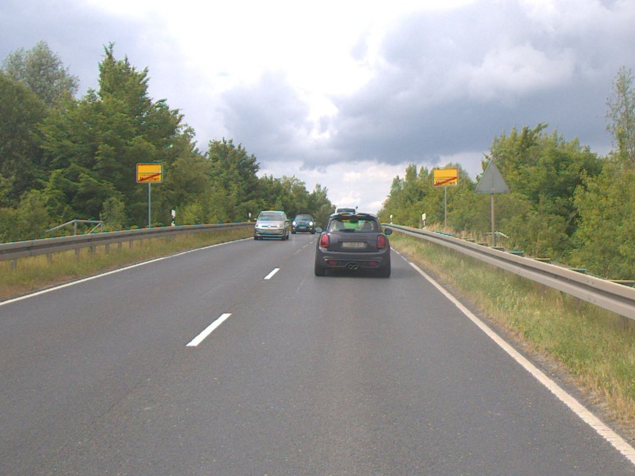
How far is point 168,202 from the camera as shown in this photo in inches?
1800

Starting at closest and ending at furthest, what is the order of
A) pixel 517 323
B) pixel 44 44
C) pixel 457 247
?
pixel 517 323
pixel 457 247
pixel 44 44

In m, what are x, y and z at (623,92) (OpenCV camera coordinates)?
(12.67, -5.72, 34.69)

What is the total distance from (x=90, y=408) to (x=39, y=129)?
33728 mm

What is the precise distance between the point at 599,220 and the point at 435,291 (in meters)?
3.53

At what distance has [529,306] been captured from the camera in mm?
12104

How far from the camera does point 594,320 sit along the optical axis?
1025 cm

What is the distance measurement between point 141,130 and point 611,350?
34090 millimetres

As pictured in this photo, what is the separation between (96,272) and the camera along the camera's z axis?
772 inches

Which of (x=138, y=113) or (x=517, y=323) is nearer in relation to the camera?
(x=517, y=323)

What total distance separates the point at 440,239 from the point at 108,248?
9.62 m

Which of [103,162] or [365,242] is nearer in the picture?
[365,242]

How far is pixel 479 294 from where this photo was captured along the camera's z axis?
14806 millimetres

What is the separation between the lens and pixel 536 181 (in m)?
34.6

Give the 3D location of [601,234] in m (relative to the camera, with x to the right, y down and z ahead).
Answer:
(4.83, -0.05, 14.35)

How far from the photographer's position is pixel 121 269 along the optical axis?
2076 cm

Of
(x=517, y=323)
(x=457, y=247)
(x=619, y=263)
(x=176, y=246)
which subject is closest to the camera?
(x=517, y=323)

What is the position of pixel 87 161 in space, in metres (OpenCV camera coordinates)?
(-10.73, -3.42, 40.74)

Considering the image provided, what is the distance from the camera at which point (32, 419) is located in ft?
21.2

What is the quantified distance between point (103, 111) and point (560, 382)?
32.9 metres

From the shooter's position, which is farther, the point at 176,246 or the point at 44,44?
the point at 44,44

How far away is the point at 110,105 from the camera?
3861 centimetres

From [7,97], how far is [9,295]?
27.4m
